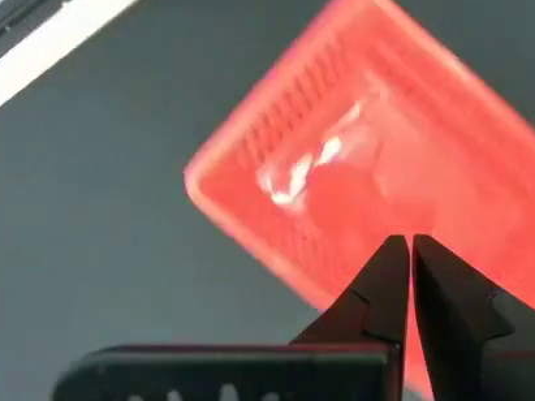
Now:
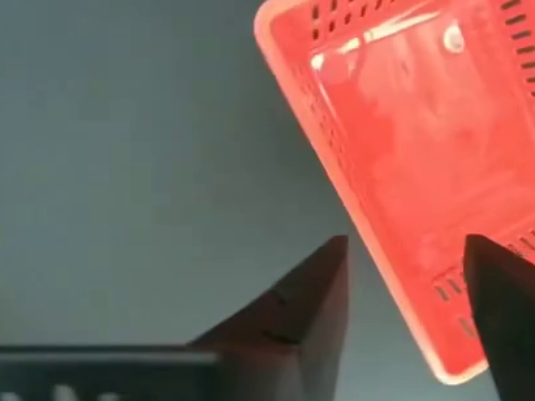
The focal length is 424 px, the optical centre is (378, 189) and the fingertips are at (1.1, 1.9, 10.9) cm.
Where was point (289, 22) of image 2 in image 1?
[219, 169]
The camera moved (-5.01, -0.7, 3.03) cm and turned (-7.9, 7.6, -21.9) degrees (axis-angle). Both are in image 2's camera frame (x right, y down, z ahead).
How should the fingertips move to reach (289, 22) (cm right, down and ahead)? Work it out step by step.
In image 1: (219, 169)
Lens distortion: small
Without the rotation = (219, 169) rotated by (7.9, -7.6, 21.9) degrees = (180, 33)
Disparity in x = 180 - 289 = -109 px
Pixels from centre = 180 - 378 = -198 px
Depth = (focal length · move right - pixels from centre · move ahead) / disparity = (424 · (-5.01) - (-198) · 3.03) / (-109) = (-2124.24 - (-599.94)) / (-109) = -1524.3 / (-109) = 14.0 cm
Right of the camera = (x - centre x) · depth / focal length = (289 - 378) · 14.0 / 424 = -2.9 cm
Down from the camera = (y - centre y) · depth / focal length = (22 - 189) · 14.0 / 424 = -5.5 cm
Offset = (right, down, depth) - fingertips = (-2.9, -5.5, 14.0) - (1.1, 1.9, 10.9) = (-4.0, -7.4, 3.1) cm
Between the fingers? no
